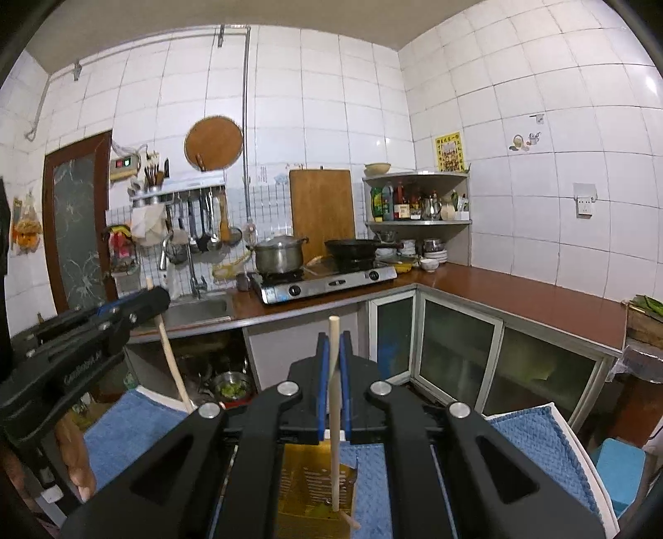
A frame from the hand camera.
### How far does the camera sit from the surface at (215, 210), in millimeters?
1323 mm

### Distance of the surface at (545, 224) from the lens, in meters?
1.027 m

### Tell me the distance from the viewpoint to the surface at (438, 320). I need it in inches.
49.0 in

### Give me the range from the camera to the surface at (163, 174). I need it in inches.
45.0 in

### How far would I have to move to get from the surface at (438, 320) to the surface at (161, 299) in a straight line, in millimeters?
1311 mm

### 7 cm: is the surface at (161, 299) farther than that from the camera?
Yes

